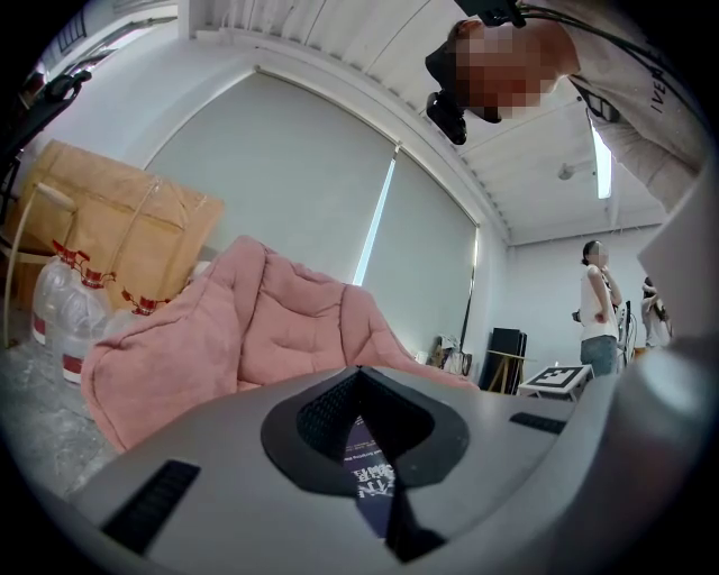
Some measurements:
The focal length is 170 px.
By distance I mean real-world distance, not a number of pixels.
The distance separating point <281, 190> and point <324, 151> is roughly 50.9 centimetres.
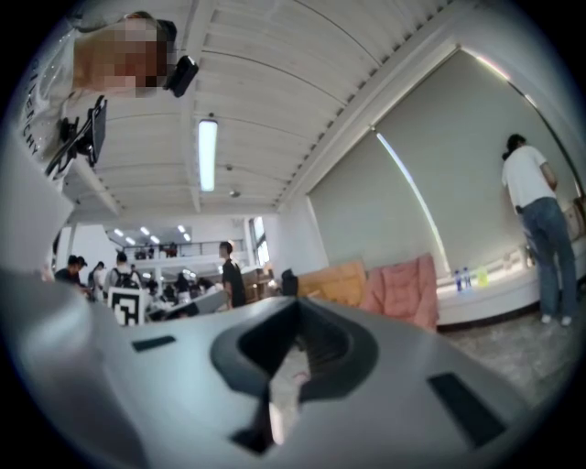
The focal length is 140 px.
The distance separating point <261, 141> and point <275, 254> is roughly 286.7 centimetres.
